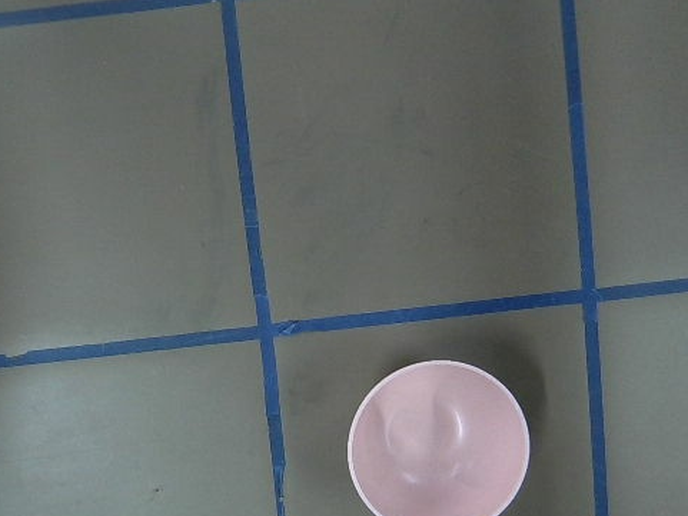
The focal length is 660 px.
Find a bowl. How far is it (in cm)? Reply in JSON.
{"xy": [439, 438], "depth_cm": 48.8}
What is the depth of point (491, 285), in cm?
48.1
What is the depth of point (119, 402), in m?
0.49
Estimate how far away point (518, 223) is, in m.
0.48
